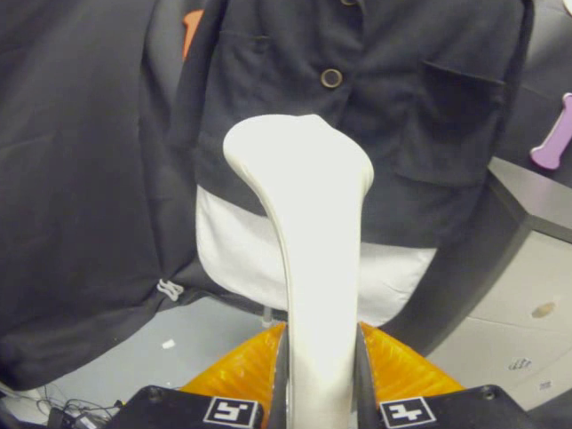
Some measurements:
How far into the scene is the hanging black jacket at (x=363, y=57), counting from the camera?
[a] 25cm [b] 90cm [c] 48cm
a
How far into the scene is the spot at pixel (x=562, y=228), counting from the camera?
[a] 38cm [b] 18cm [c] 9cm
b
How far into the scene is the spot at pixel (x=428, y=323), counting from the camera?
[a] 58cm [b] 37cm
b
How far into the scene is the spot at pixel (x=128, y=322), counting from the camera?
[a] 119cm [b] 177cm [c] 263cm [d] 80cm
a
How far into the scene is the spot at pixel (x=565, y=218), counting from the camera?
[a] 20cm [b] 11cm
a
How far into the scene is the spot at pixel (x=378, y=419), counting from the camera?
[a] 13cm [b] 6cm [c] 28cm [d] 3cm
b
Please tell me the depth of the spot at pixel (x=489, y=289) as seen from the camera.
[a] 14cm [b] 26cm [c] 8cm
b
